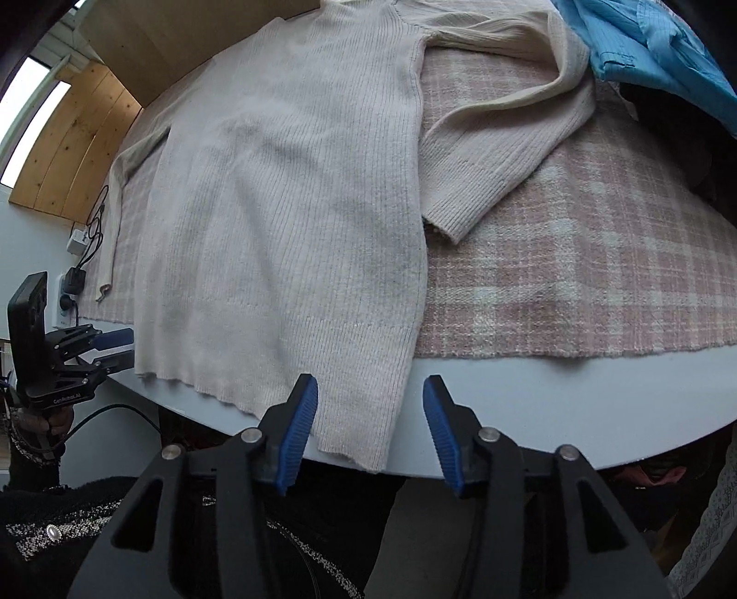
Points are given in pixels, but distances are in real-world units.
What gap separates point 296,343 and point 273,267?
5.2 centimetres

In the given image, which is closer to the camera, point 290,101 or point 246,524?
point 246,524

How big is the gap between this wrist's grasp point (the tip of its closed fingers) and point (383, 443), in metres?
0.04

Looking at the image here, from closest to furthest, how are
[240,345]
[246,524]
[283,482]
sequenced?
1. [246,524]
2. [283,482]
3. [240,345]

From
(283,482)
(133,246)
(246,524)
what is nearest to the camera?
(246,524)

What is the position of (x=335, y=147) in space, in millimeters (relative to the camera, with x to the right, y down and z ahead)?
(-23, -109, 172)

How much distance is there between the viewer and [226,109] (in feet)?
0.78

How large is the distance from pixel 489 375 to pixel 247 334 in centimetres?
16.4

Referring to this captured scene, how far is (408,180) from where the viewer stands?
0.492ft

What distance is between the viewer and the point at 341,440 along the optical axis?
158 mm

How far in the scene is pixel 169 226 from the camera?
227 mm

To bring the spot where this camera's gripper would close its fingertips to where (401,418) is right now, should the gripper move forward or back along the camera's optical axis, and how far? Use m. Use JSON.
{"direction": "forward", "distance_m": 0.034}

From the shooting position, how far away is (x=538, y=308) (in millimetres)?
137

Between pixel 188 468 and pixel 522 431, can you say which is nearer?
pixel 188 468

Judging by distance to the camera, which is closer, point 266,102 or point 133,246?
point 266,102

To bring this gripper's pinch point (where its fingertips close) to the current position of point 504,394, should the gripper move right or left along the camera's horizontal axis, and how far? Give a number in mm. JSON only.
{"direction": "right", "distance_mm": 75}

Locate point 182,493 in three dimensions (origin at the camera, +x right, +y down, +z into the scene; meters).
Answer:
(-0.050, 0.050, 0.051)

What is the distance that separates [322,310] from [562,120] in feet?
0.68

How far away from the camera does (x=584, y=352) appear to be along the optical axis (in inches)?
4.86

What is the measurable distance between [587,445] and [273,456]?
175 millimetres

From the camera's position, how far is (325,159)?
17.3 cm

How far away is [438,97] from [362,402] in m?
0.22

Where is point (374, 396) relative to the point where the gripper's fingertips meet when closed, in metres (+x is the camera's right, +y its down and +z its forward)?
(0.002, 0.013, 0.025)

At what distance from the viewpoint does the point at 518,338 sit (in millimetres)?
141

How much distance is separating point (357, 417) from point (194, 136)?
1.149 ft

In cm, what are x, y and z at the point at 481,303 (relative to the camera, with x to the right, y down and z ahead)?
(6.2, -0.2, 14.9)

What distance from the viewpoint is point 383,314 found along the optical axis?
0.523 ft
